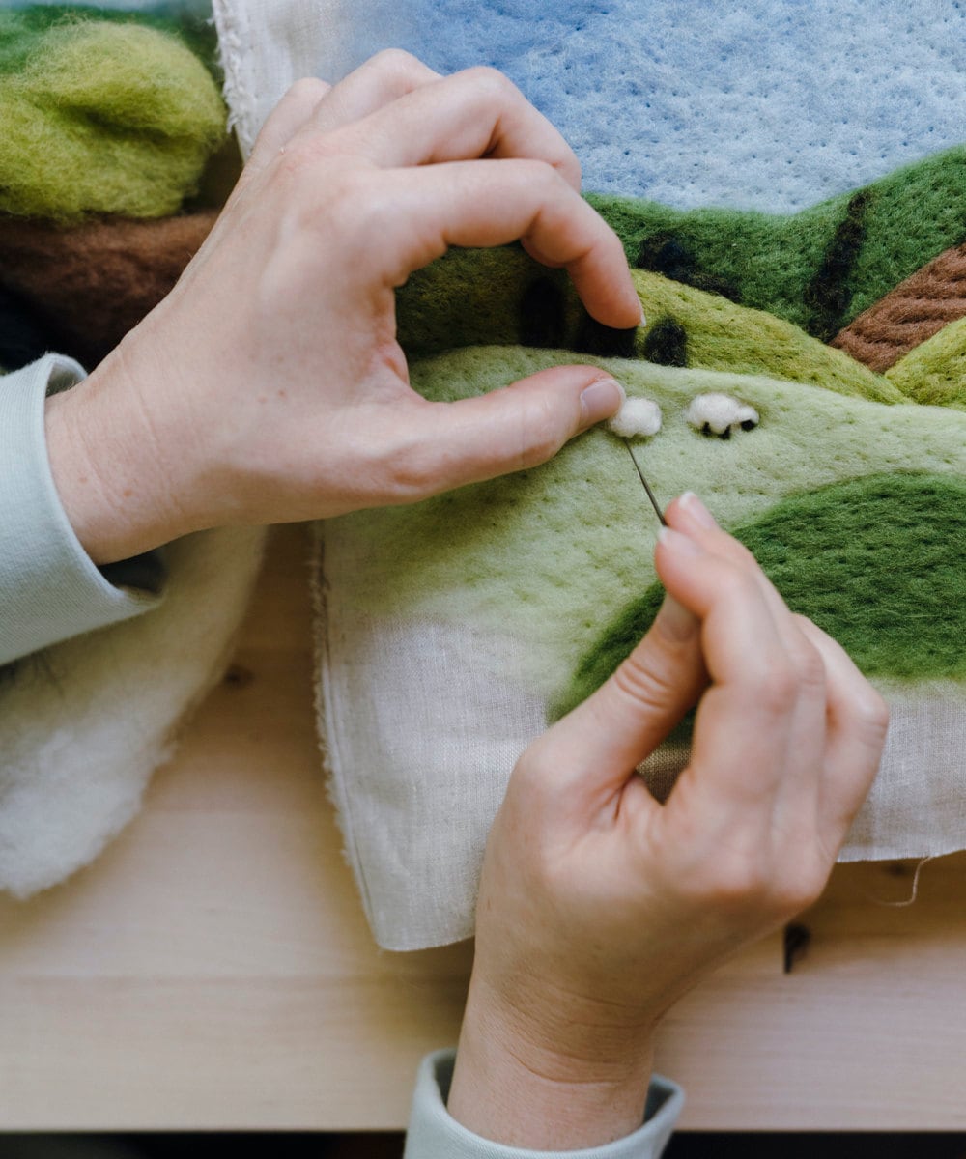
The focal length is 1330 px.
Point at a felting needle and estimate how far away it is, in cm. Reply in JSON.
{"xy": [645, 482], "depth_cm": 30.2}
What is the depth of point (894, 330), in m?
0.30
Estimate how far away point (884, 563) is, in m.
0.30
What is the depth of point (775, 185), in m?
0.30
